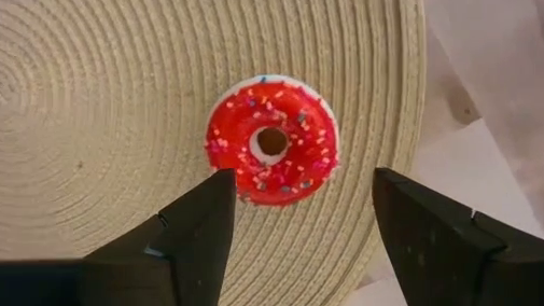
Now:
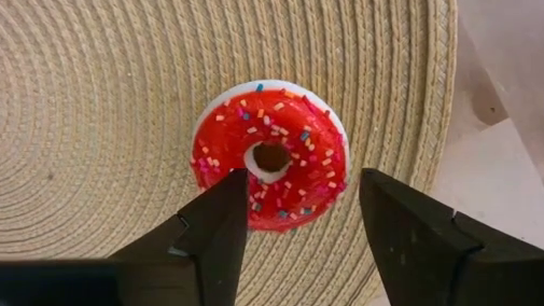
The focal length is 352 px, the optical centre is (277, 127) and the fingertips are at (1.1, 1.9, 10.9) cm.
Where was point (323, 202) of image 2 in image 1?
[319, 176]
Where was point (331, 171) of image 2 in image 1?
[324, 148]
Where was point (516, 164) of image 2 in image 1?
[490, 159]
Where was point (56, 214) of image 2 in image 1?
[84, 200]
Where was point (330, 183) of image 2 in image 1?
[324, 159]
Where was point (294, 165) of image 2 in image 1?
[293, 145]
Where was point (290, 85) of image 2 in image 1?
[288, 78]
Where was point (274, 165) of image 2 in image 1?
[275, 148]
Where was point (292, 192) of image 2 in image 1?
[292, 169]
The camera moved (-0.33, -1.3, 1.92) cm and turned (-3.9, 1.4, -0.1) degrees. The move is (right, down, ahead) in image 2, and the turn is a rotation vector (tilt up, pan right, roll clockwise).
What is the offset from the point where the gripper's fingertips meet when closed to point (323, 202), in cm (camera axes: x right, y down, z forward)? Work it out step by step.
Same point in image 1: (319, 176)
Lens distortion: small
Without the rotation = (319, 176) rotated by (3.9, -1.4, 0.1) degrees = (310, 152)
Disparity in y = 152 - 202 = -50 px
Pixels from centre = 152 - 127 = 25 px
Depth = (focal length × move down - pixels from centre × move ahead) / disparity = (352 × (-1.3) - 25 × 1.92) / (-50) = (-457.6 - 48) / (-50) = -505.6 / (-50) = 10.1 cm
Right of the camera = (x - centre x) × depth / focal length = (323 - 277) × 10.1 / 352 = 1.3 cm
Down from the camera = (y - centre y) × depth / focal length = (202 - 127) × 10.1 / 352 = 2.2 cm
Offset = (right, down, depth) - fingertips = (1.3, 2.2, 10.1) - (1.1, 1.9, 10.9) = (0.2, 0.3, -0.8) cm
Between the fingers? yes
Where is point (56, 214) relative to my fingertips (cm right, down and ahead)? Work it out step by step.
Same point in image 1: (84, 200)
Lens distortion: small
Without the rotation = (84, 200) rotated by (3.9, -1.4, 0.1) degrees = (75, 176)
Disparity in y = 176 - 214 = -38 px
Pixels from centre = 176 - 127 = 49 px
Depth = (focal length × move down - pixels from centre × move ahead) / disparity = (352 × (-1.3) - 49 × 1.92) / (-38) = (-457.6 - 94.08) / (-38) = -551.68 / (-38) = 14.5 cm
Right of the camera ≈ -9.2 cm
Down from the camera ≈ 3.7 cm
Offset = (right, down, depth) - fingertips = (-9.2, 3.7, 14.5) - (1.1, 1.9, 10.9) = (-10.3, 1.8, 3.6) cm
Between the fingers? no
